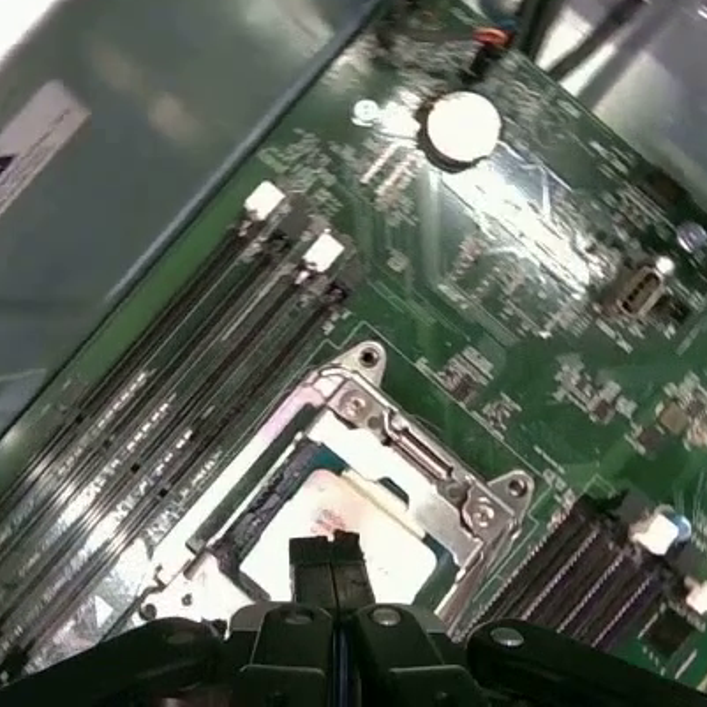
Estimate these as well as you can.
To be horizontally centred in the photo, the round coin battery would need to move left.
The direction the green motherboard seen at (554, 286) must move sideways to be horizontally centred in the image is left.
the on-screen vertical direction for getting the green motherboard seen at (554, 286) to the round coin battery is up
